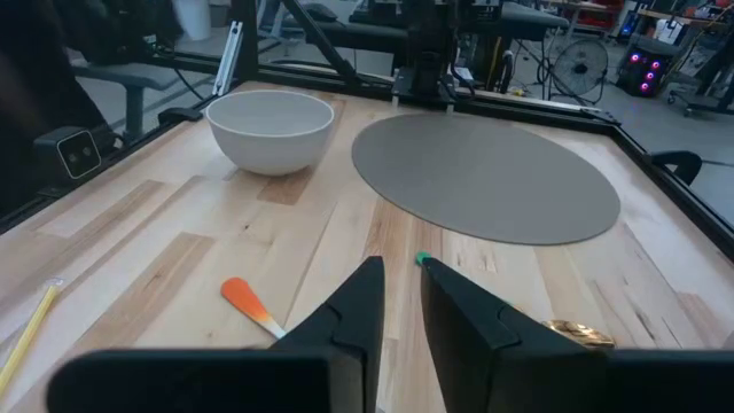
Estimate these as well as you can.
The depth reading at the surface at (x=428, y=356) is 28 centimetres.
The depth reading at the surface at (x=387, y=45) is 113 centimetres.
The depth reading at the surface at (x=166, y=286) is 30 centimetres.
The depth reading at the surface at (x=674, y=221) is 47 centimetres.
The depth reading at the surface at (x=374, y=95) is 75 centimetres.
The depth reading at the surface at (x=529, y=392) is 5 centimetres.
